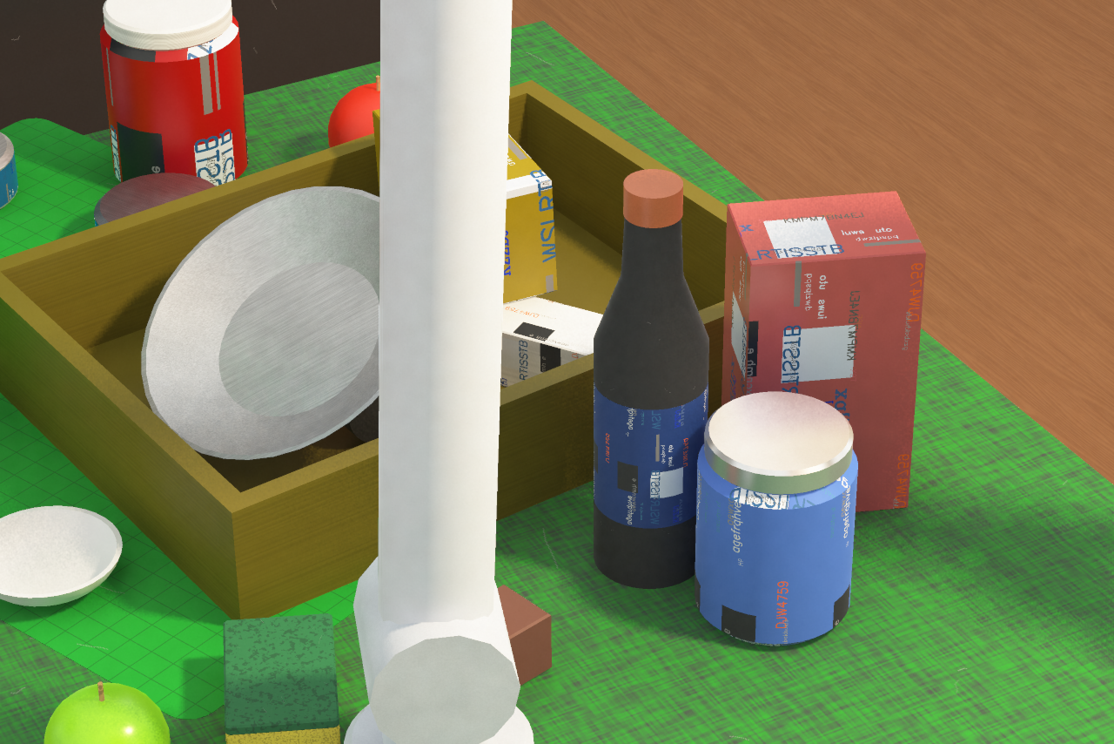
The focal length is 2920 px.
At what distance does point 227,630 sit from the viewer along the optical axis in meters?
1.487

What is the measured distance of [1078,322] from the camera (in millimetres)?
2925

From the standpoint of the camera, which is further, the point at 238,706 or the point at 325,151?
the point at 325,151

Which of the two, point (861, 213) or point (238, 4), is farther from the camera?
point (238, 4)

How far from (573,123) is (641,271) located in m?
0.388

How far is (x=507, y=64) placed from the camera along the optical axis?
1.210 meters

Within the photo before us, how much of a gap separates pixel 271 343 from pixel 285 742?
31.8 centimetres

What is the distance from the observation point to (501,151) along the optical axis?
48.18 inches

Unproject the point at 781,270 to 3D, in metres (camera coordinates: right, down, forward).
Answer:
(0.117, -0.053, 1.527)

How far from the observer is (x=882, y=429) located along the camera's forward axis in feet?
5.220

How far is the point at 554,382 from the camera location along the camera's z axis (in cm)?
159.5

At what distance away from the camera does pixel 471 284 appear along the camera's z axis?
1.245 metres

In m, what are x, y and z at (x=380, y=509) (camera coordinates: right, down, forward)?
(-0.080, 0.062, 1.329)

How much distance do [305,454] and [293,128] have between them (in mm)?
398

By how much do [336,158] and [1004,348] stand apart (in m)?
1.227

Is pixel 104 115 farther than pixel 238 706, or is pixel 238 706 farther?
pixel 104 115

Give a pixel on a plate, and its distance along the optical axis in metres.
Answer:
[270,327], 1.687 metres

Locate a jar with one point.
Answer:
[174,89]

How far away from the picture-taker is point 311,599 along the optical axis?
5.108 ft
